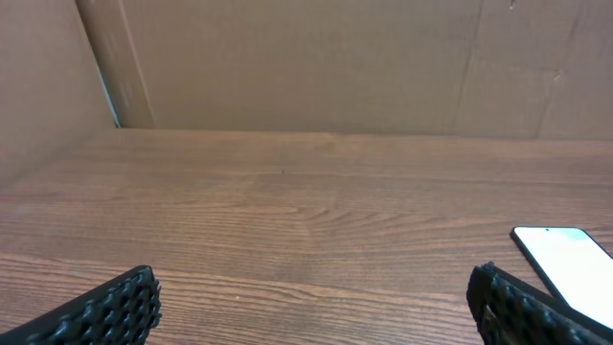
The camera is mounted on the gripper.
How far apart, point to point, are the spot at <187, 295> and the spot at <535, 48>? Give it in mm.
Around 618 mm, point to point.

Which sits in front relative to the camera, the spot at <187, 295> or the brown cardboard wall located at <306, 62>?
The spot at <187, 295> is in front.

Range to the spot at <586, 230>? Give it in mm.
The camera is 351 mm from the spot at <586, 230>.

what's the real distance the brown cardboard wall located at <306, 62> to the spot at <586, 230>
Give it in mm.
Around 478 mm, point to point.

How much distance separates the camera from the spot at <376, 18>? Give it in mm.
The depth is 524 mm.

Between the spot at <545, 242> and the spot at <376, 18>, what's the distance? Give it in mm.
roughly 411 mm

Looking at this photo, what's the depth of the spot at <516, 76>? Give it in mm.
Roughly 526 mm.

